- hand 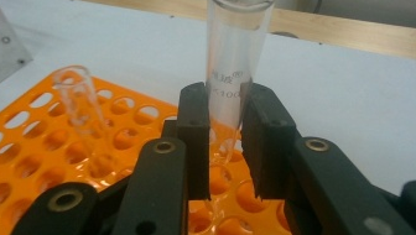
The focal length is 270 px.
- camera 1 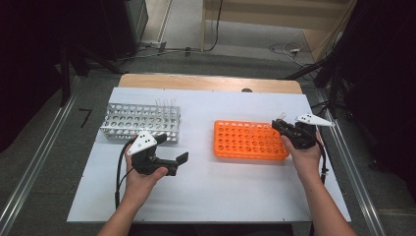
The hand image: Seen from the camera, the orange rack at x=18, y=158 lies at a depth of one hundred seventy-four millimetres.
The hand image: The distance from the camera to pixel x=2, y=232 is one hundred forty-three millimetres.
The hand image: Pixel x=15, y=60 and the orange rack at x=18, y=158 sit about two hundred two millimetres from each other.
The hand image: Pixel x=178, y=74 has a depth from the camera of two hundred ninety-one millimetres.
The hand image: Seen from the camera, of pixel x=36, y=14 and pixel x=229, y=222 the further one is pixel x=36, y=14.
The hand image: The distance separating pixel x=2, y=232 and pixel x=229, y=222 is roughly one hundred twenty-one millimetres.
